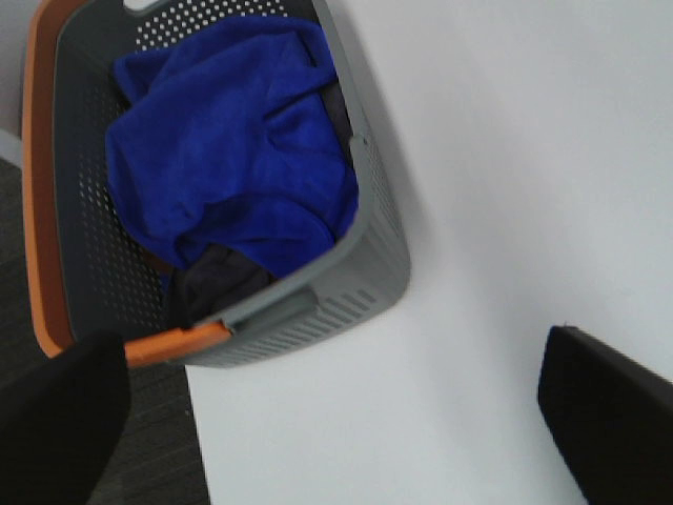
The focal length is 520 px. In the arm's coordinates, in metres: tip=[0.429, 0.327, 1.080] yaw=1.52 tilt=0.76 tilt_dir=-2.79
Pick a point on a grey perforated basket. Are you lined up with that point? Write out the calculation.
Grey perforated basket: pixel (364, 264)
Where the gripper would land if lowered straight down: (472, 396)
Error right in the picture ≈ -0.053 m
Error up in the picture ≈ 0.083 m
Picture right, in the arm's axes = (cos(yaw), sin(yaw)) = (cos(1.52), sin(1.52)) = (0.051, 0.999)
Picture up, in the arm's axes = (-sin(yaw), cos(yaw)) = (-0.999, 0.051)
Move = error right · picture right + error up · picture up = -0.053 · (0.051, 0.999) + 0.083 · (-0.999, 0.051) = (-0.086, -0.049) m
New position = tip + move = (0.429, 0.327) + (-0.086, -0.049) = (0.343, 0.278) m
Distance to move = √((-0.086)² + (-0.049)²) = 0.099 m
Lined up (within 0.02 m)? 0.099 ≥ 0.02, so no
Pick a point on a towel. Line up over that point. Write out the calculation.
Towel: pixel (225, 159)
Where the gripper would land if lowered straight down: (472, 396)
Error right in the picture ≈ -0.218 m
Error up in the picture ≈ 0.224 m
Picture right, in the arm's axes = (cos(yaw), sin(yaw)) = (cos(1.52), sin(1.52)) = (0.051, 0.999)
Picture up, in the arm's axes = (-sin(yaw), cos(yaw)) = (-0.999, 0.051)
Move = error right · picture right + error up · picture up = -0.218 · (0.051, 0.999) + 0.224 · (-0.999, 0.051) = (-0.235, -0.206) m
New position = tip + move = (0.429, 0.327) + (-0.235, -0.206) = (0.194, 0.121) m
Distance to move = √((-0.235)² + (-0.206)²) = 0.313 m
Lined up before moving (within 0.02 m)? 0.313 ≥ 0.02, so no
